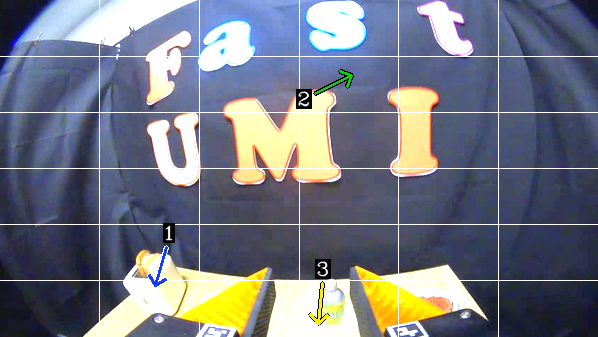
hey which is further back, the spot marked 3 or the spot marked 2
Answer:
the spot marked 2
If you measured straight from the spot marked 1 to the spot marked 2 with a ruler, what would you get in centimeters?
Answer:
89.1 centimetres
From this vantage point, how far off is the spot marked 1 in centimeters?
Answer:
47.4 centimetres
